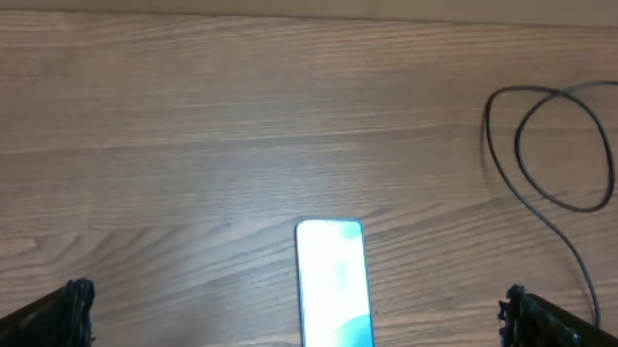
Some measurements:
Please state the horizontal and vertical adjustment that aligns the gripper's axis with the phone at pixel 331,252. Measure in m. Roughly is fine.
0.03 meters to the right, 0.23 meters down

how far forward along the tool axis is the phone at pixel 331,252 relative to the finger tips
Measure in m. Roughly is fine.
0.31 meters

